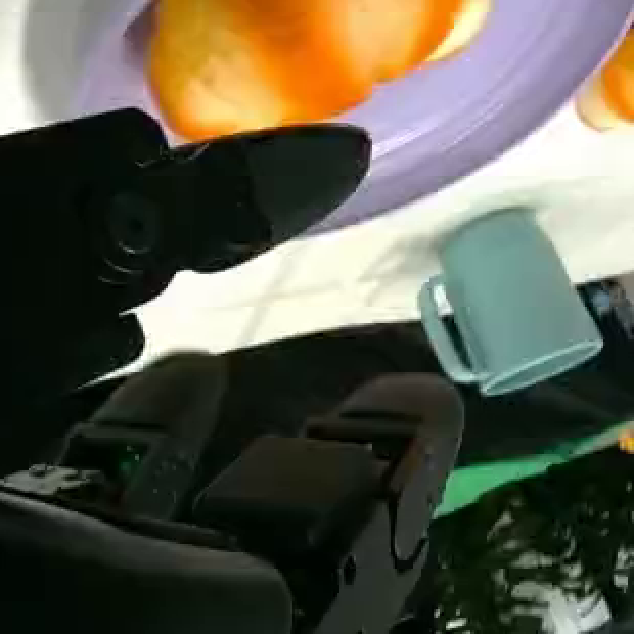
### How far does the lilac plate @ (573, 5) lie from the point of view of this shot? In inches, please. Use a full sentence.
Seen from the camera, the lilac plate @ (573, 5) lies at a depth of 11.0 inches.

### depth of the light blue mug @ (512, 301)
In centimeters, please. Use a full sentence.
Looking through the camera, the light blue mug @ (512, 301) is about 46.3 centimeters away.

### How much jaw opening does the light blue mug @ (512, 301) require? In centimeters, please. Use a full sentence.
Measured across, the light blue mug @ (512, 301) comes to 9.2 centimeters.

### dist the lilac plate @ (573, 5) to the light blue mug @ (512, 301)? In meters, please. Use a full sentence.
Taking depth into account, the lilac plate @ (573, 5) and the light blue mug @ (512, 301) are 0.205 meters apart.

